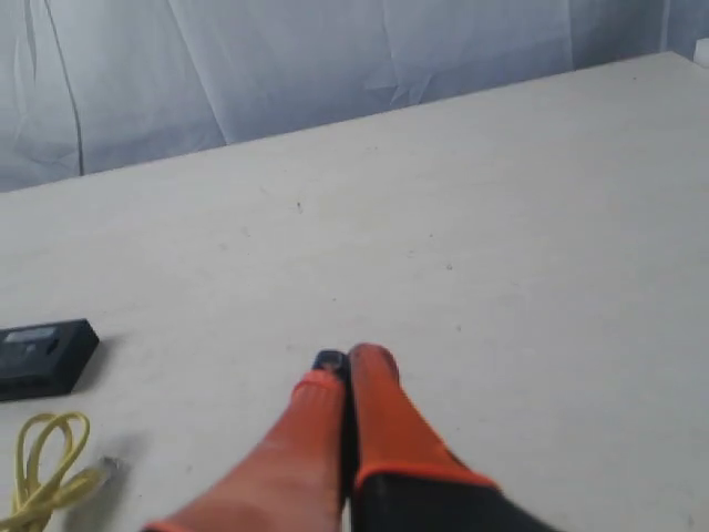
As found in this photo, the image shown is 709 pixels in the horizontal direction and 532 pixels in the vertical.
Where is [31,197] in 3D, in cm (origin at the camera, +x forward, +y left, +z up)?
(68.0, 39.7, 5.5)

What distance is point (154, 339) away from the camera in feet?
1.354

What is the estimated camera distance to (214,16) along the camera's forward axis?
66.0 cm

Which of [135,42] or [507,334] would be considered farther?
[135,42]

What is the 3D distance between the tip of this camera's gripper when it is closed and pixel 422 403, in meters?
0.210

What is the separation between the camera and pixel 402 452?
7.7cm

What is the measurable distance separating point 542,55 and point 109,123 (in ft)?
1.885

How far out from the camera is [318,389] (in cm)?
9.5

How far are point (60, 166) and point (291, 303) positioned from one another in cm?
53.2

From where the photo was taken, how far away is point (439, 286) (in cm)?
39.5

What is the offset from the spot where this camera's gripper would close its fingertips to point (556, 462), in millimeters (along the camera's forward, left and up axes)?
(153, -101, -77)

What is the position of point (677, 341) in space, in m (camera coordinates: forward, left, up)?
(0.316, -0.186, -0.057)

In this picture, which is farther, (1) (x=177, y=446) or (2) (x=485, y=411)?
(1) (x=177, y=446)

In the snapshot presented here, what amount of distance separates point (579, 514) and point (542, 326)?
0.119 meters

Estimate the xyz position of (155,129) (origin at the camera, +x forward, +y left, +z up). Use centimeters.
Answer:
(74.1, 26.7, 15.3)

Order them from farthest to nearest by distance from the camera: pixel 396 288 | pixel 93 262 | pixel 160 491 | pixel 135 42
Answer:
pixel 135 42, pixel 93 262, pixel 396 288, pixel 160 491

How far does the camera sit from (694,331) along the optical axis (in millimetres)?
319

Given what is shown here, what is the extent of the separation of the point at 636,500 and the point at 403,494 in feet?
0.784

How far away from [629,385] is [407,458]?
10.65 inches

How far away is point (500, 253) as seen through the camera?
0.411m

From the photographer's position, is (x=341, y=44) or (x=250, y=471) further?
(x=341, y=44)

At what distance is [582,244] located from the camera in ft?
1.313

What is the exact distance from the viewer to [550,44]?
0.699 meters

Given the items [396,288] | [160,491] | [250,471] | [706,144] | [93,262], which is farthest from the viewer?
[93,262]

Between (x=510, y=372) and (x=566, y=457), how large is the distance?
0.190 ft

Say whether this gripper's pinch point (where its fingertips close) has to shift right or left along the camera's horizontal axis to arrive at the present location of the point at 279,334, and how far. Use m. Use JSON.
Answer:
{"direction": "left", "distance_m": 0.052}

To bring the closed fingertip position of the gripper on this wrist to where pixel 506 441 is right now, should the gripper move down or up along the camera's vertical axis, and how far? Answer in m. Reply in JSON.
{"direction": "down", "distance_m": 0.072}
